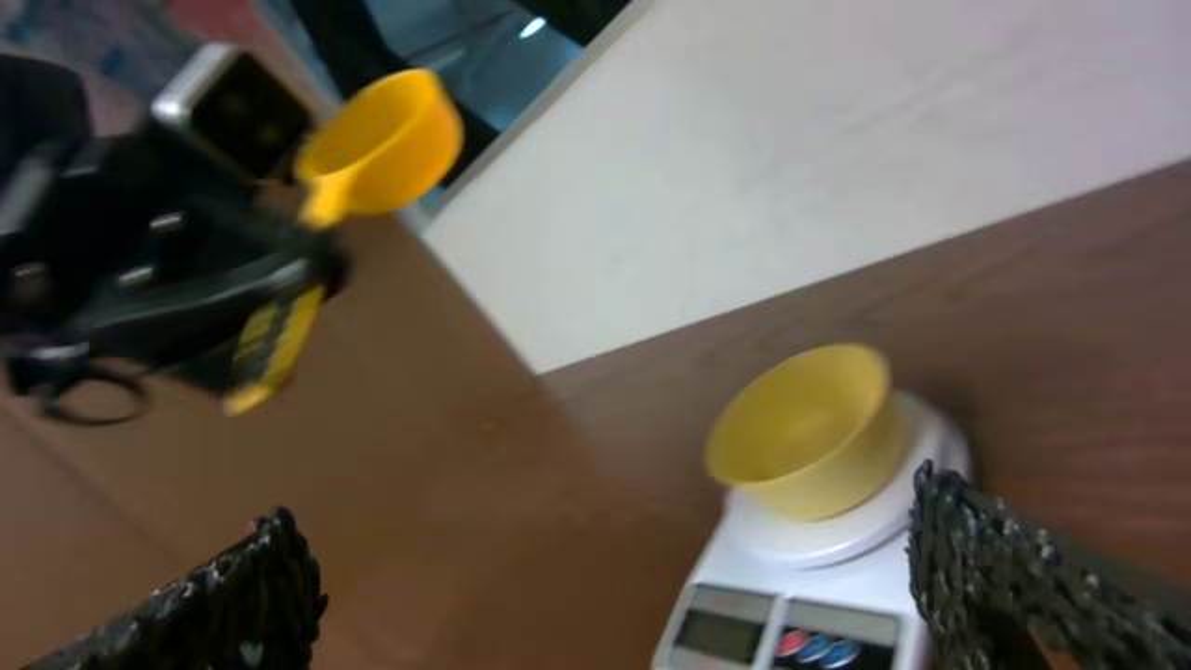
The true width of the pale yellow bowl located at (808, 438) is 11.0 cm.
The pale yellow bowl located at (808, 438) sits 39.7 cm from the camera.
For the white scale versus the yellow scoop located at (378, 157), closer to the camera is the yellow scoop.
